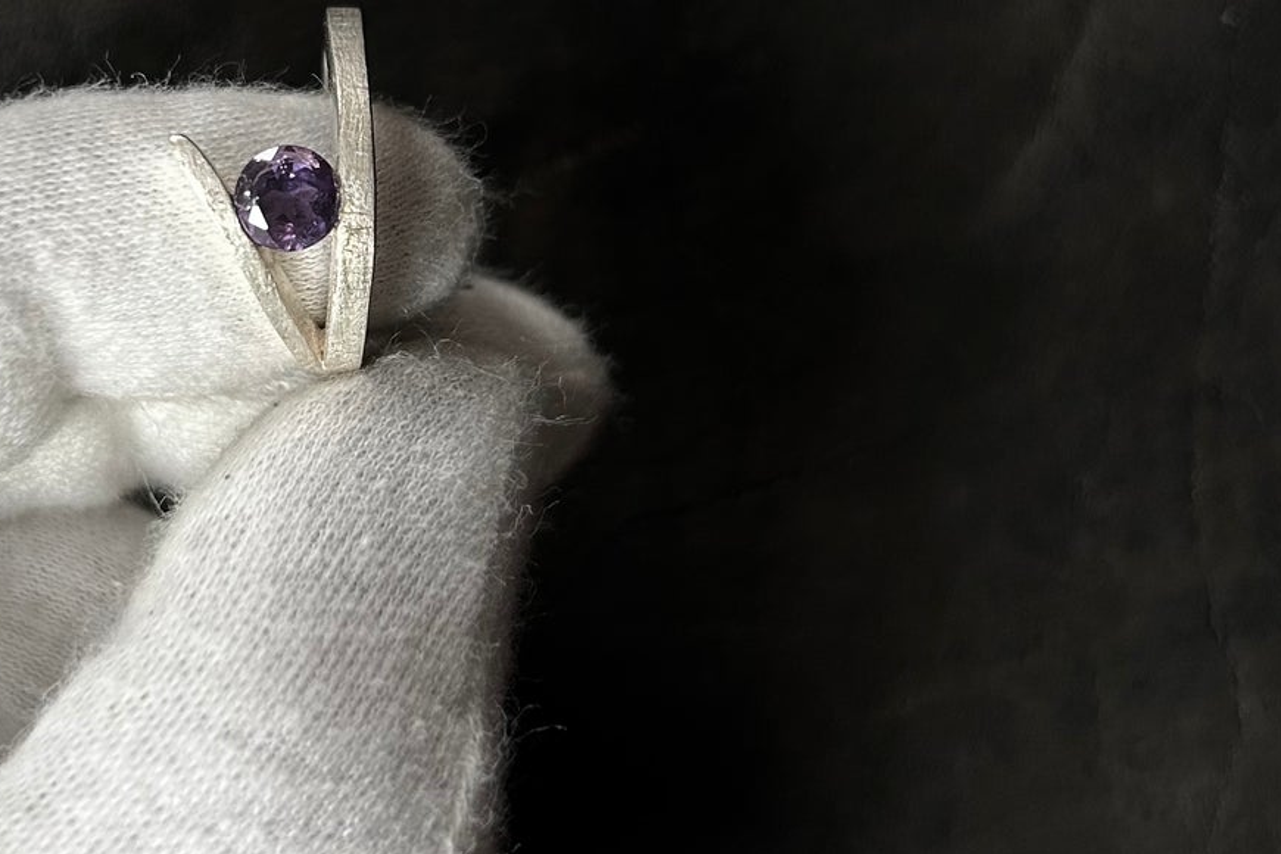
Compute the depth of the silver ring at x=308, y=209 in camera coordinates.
14.0 centimeters
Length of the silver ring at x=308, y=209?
2.0 centimeters
